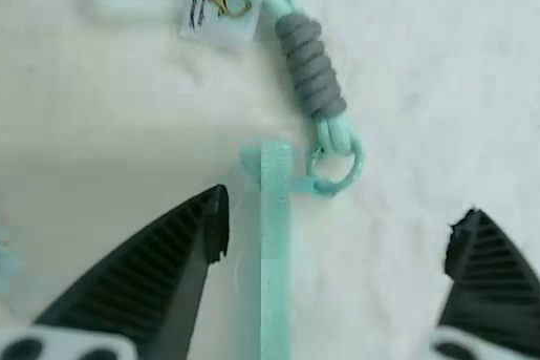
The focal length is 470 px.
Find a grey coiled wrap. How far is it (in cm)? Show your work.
Pixel: (312, 75)
Opposite edges: (293, 14), (327, 117)
Size in the image = √((327 − 293)² + (117 − 14)²) = 108 px
True size ≈ 4.4 cm
Depth = focal length × true size / size in the image = 470 × 4.4 / 108 = 19.1 cm
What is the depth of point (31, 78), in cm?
20.8
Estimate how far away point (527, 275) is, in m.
0.096
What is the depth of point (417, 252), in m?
0.191
